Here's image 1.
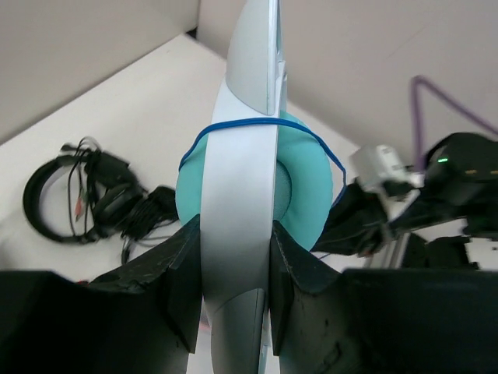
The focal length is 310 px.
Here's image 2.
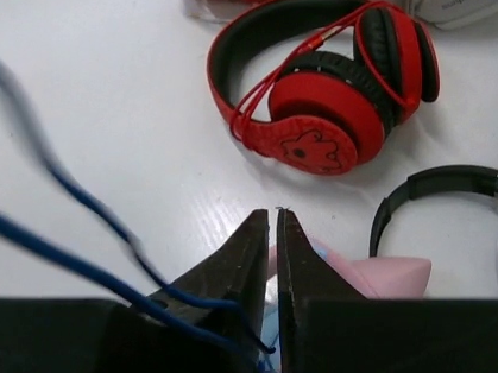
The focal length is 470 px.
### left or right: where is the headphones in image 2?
Right.

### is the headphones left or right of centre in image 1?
Left.

